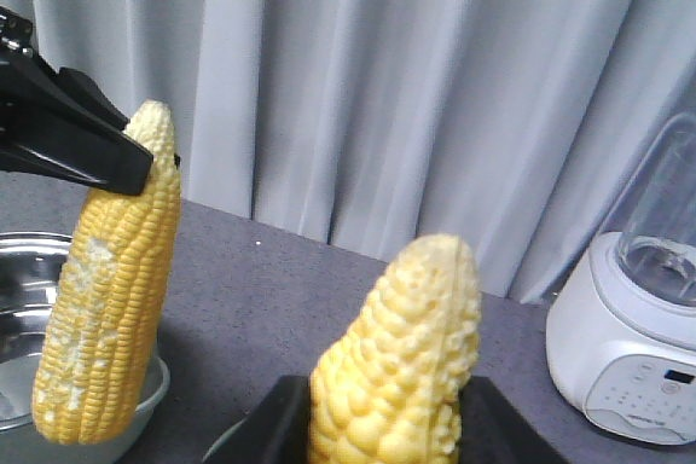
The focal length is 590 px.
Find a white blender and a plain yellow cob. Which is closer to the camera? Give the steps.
White blender: pixel (661, 314), depth ≈ 62.5 cm
Plain yellow cob: pixel (100, 331), depth ≈ 29.2 cm
Depths: 29.2 < 62.5
Answer: plain yellow cob
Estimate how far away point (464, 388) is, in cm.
11.0
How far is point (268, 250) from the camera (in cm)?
85.6
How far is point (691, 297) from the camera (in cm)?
64.2
